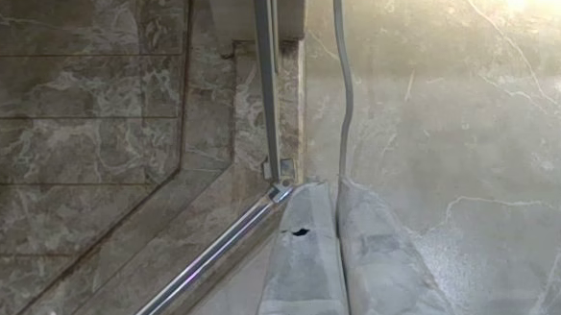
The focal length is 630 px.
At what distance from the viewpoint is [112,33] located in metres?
0.766

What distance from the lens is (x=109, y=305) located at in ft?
2.082

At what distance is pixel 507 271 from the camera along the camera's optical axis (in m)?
0.677

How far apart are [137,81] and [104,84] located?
0.039m

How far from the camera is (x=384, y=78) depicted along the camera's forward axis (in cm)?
76.0

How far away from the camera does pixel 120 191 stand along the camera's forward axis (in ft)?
2.272

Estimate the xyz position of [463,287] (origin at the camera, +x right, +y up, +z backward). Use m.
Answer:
(0.197, -0.142, -0.670)

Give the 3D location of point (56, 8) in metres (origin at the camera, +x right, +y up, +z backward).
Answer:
(-0.274, 0.179, -0.779)

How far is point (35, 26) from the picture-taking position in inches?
30.33

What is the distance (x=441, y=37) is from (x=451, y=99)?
0.081 metres

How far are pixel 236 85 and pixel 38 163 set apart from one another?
9.46 inches

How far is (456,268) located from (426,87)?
0.715 ft

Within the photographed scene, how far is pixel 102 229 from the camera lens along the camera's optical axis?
2.218 feet

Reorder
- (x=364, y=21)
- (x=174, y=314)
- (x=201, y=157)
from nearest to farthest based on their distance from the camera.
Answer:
1. (x=174, y=314)
2. (x=201, y=157)
3. (x=364, y=21)

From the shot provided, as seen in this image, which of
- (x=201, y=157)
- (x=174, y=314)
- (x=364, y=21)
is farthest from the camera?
(x=364, y=21)

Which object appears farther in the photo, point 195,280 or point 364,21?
point 364,21

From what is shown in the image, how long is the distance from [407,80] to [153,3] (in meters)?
0.319

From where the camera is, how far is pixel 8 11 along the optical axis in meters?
0.779

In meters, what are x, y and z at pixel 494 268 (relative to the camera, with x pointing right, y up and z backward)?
(0.232, -0.122, -0.678)

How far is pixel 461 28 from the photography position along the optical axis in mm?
783

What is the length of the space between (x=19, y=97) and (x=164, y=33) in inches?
7.27

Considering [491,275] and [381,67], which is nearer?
[491,275]
